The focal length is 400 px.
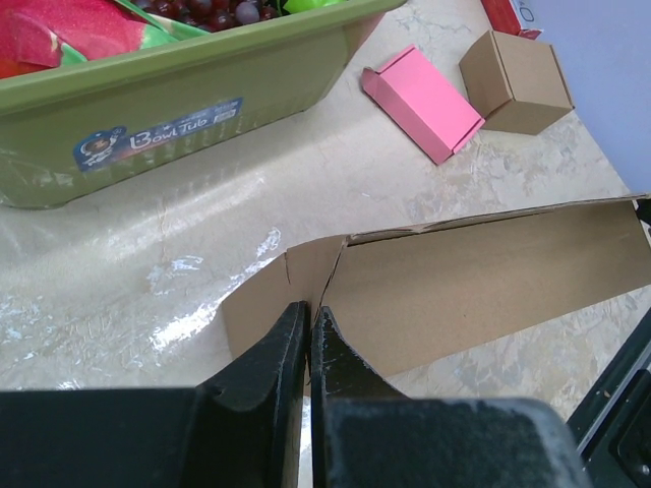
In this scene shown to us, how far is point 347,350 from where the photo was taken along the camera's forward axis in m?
0.099

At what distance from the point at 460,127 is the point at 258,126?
24.0 centimetres

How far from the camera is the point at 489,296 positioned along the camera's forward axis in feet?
0.701

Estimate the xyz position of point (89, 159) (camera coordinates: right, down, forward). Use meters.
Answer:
(-0.153, -0.055, 0.247)

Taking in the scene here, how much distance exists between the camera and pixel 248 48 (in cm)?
22.1

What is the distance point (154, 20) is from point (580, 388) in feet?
1.781

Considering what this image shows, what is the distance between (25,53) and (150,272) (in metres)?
0.163

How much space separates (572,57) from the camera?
2.037 ft

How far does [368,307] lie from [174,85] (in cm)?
16.8

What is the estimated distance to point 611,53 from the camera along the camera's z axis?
58.0 centimetres

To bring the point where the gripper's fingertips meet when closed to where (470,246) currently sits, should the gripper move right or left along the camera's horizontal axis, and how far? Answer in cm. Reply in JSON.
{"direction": "right", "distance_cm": 8.4}

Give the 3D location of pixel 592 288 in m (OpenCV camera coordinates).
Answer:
(0.164, 0.026, 0.248)

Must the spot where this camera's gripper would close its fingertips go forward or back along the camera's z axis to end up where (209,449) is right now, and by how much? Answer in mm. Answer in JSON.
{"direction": "back", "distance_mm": 112}

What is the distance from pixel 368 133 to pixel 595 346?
0.374 metres

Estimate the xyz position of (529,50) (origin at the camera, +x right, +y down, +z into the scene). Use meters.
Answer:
(0.253, -0.252, 0.502)

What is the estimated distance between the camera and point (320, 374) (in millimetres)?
83

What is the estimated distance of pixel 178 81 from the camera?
22.4 centimetres

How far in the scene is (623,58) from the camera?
22.57 inches

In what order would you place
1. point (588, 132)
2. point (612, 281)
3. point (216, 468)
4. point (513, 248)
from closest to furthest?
point (216, 468), point (513, 248), point (612, 281), point (588, 132)

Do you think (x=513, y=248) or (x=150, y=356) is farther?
(x=150, y=356)

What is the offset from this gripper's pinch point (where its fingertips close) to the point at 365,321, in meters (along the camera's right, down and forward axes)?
(0.023, 0.010, 0.033)

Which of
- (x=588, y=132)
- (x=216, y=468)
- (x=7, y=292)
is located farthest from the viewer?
(x=588, y=132)

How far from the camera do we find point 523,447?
30 millimetres

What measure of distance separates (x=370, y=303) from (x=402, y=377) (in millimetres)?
213

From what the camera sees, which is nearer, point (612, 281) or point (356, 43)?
point (612, 281)

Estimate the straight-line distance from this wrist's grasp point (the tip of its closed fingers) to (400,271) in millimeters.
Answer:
65

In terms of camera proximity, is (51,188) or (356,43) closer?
(51,188)
